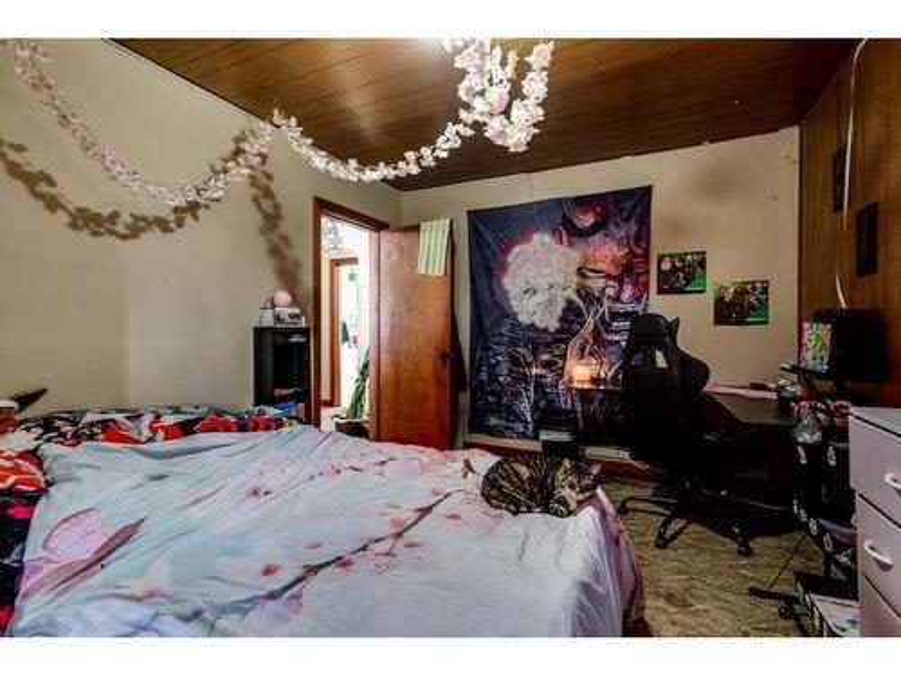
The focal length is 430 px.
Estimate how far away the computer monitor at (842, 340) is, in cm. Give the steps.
Edges: (798, 345), (887, 345)
Real size ≈ 37.0 cm
Apparent size = 887 - 798 = 89 px
Distance from the camera = focal length * real size / apparent size = 430 * 37.0 / 89 = 178.8 cm
